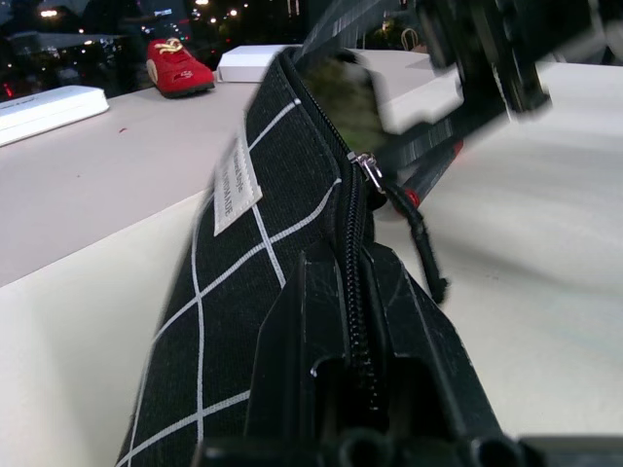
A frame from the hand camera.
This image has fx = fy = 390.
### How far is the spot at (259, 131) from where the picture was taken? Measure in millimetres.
148 millimetres

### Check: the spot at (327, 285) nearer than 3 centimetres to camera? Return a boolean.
false

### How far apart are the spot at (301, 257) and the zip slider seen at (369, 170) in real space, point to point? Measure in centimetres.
4.5 centimetres

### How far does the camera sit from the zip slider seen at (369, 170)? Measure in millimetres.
112 millimetres

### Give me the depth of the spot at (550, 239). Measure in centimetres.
22.5 centimetres

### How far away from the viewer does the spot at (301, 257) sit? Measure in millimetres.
79 millimetres

